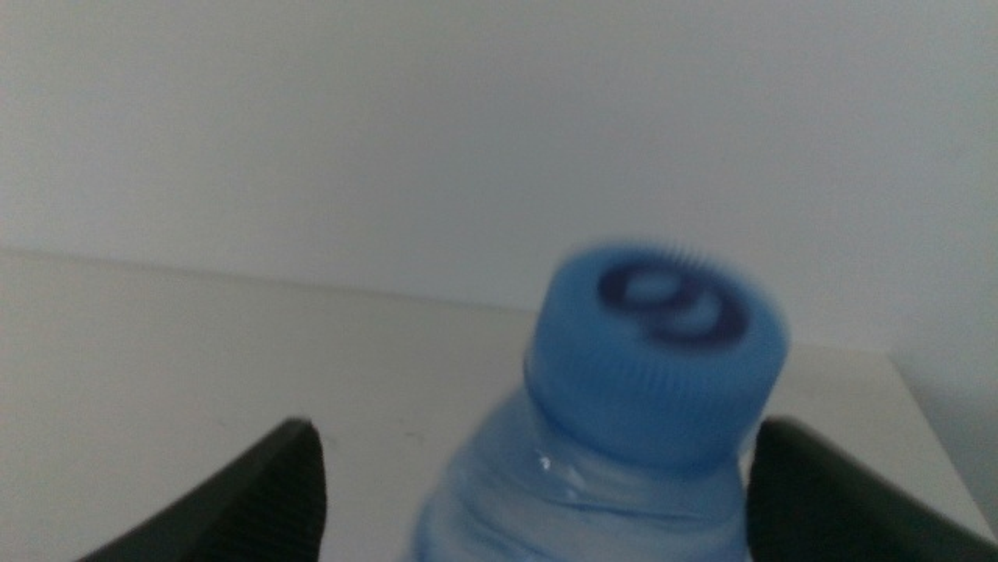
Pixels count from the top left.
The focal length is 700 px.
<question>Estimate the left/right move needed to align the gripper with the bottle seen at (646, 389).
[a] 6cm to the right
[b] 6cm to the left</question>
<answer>[a] 6cm to the right</answer>
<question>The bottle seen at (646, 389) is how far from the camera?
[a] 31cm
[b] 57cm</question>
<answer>[a] 31cm</answer>
